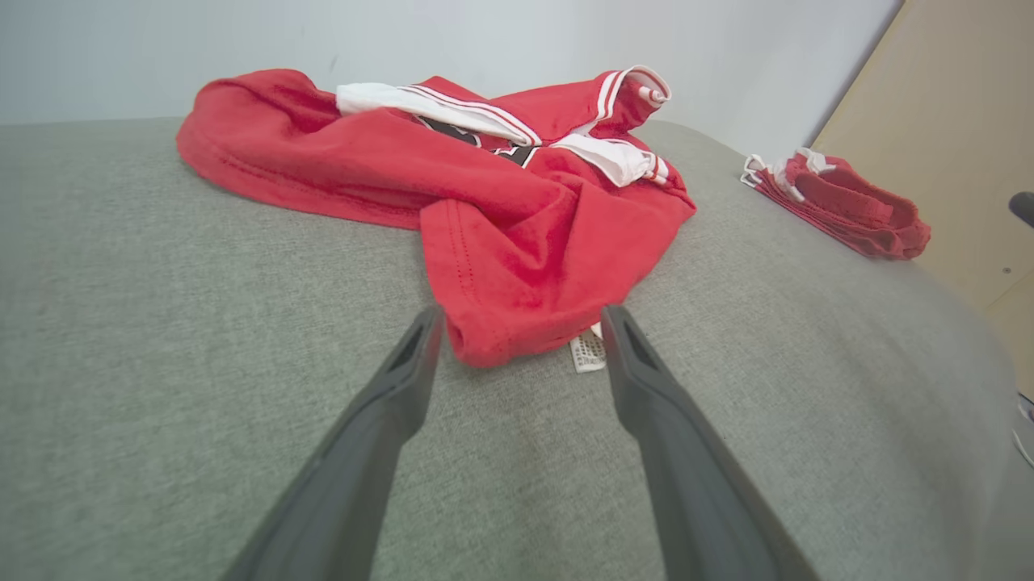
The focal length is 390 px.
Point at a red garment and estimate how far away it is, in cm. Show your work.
Location: (867, 216)
Edge pixels: (786, 166), (922, 249)
Span in pixels = sqrt((922 - 786)^2 + (249 - 166)^2) = 159 px
Real span: about 14.6 cm
Distance from the camera = focal length * real span / span in pixels = 390 * 14.6 / 159 = 35.8 cm
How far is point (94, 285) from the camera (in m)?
0.14
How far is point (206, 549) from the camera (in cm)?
9.7
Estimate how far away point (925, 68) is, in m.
0.87
